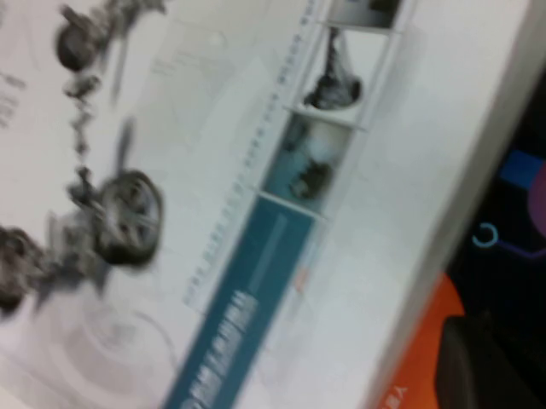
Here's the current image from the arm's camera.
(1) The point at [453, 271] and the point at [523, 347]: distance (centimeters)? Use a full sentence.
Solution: The straight-line distance between the point at [453, 271] and the point at [523, 347] is 4.2 cm.
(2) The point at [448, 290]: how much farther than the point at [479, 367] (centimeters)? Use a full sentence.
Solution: Relative to the point at [479, 367], the point at [448, 290] is further back by 4.9 cm.
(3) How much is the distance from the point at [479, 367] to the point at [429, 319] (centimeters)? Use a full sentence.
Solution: In the real scene, the point at [479, 367] and the point at [429, 319] are separated by 4.9 cm, point to point.
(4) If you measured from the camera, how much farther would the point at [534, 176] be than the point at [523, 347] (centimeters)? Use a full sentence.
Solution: The difference in camera distance, the point at [534, 176] minus the point at [523, 347], is 3.4 cm.
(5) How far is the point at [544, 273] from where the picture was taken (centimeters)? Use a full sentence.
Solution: The range from the camera to the point at [544, 273] is 13.0 cm.
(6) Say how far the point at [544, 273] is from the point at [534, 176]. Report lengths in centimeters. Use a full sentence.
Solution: The Euclidean distance from the point at [544, 273] to the point at [534, 176] measures 2.5 cm.
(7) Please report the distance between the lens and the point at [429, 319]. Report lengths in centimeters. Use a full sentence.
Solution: The point at [429, 319] has a depth from the camera of 14.0 cm.
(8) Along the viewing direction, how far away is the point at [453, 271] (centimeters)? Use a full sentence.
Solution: The range from the camera to the point at [453, 271] is 14.0 cm.
